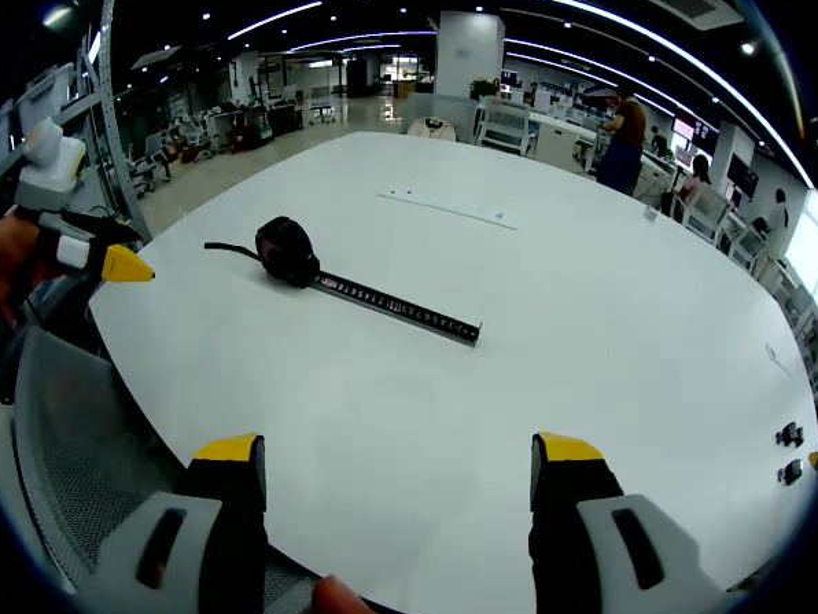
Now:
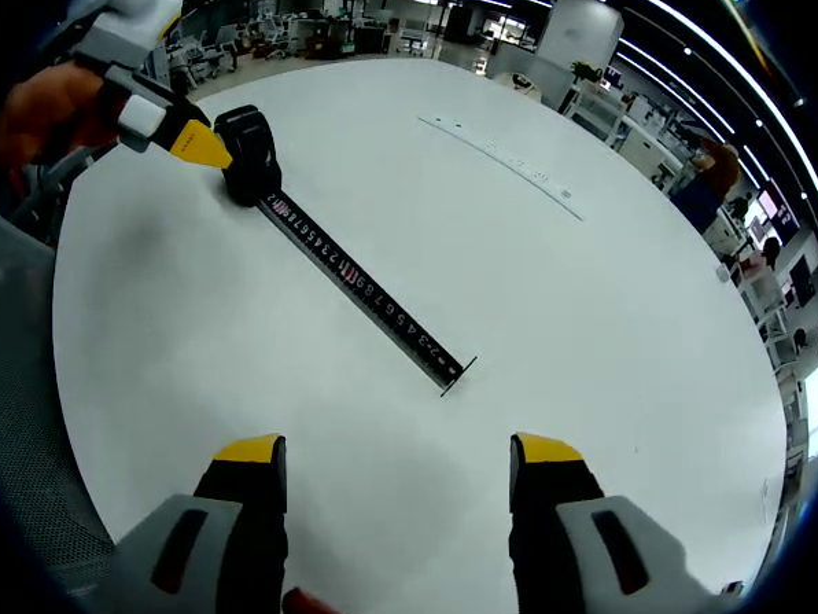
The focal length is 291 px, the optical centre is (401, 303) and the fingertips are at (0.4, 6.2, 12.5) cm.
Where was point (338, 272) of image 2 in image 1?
[387, 308]
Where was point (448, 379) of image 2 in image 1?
[471, 339]
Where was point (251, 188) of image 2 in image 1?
[303, 275]
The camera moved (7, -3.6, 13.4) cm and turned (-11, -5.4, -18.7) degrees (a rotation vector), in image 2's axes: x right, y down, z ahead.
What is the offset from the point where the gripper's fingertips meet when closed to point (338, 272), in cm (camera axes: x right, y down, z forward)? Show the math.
Match in image 1: (387, 308)
Lens distortion: small
Corrected for the turn = (387, 308) rotated by (11, 5.4, 18.7) degrees = (422, 252)
Disparity in x = 422 - 338 = 84 px
Pixels from centre = 422 - 401 = 21 px
Depth = (focal length · move right - pixels from centre · move ahead) / disparity = (291 · 7 - 21 · 13.4) / 84 = (2037 - 281.4) / 84 = 1755.6 / 84 = 20.9 cm
Right of the camera ≈ -4.7 cm
Down from the camera ≈ -2.3 cm
Offset = (right, down, depth) - fingertips = (-4.7, -2.3, 20.9) - (0.4, 6.2, 12.5) = (-5.1, -8.5, 8.4) cm
Would closing now pinch that exact spot? no
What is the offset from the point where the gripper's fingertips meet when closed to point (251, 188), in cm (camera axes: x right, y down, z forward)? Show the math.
Match in image 1: (303, 275)
Lens distortion: too large to triangulate
Estimated depth ≈ 22.3 cm
Right of the camera ≈ -13.5 cm
Down from the camera ≈ -10.3 cm
Offset = (right, down, depth) - fingertips = (-13.5, -10.3, 22.3) - (0.4, 6.2, 12.5) = (-13.9, -16.5, 9.8) cm
Would closing now pinch that exact spot? no
